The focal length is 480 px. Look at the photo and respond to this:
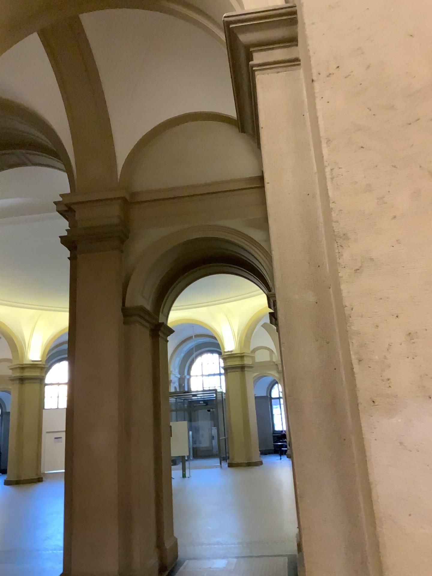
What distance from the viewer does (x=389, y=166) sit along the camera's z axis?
1.45 meters

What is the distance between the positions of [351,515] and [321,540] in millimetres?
150

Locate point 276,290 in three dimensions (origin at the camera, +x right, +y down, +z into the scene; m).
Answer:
(0.21, 0.03, 1.62)

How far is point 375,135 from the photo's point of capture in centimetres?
149

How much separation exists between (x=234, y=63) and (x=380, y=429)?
1469mm

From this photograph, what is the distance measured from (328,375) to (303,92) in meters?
1.01

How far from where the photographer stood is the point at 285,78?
5.92 feet

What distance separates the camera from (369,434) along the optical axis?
1.27 meters

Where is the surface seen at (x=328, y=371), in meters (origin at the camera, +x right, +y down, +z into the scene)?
(0.35, 0.28, 1.50)

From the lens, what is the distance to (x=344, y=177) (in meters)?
1.47

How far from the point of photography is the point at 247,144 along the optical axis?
2127 mm

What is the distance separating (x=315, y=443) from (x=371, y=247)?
0.61m

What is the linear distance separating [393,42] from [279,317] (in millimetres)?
975

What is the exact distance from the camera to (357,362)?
1.31m

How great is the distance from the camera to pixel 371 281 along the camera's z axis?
1368 millimetres

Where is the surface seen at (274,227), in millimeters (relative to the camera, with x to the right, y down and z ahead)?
(207, -190, 1671)

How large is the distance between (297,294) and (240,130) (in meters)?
0.91

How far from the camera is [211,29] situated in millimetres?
1933
